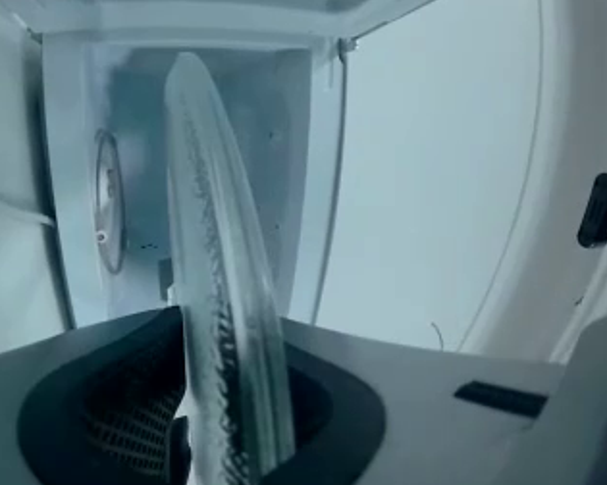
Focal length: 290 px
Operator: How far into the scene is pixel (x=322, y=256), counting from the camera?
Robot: 281 millimetres
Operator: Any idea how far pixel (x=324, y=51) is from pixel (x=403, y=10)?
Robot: 80 millimetres
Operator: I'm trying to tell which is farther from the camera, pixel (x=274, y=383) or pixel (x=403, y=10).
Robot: pixel (x=403, y=10)
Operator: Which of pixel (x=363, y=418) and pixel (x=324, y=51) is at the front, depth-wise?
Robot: pixel (x=363, y=418)
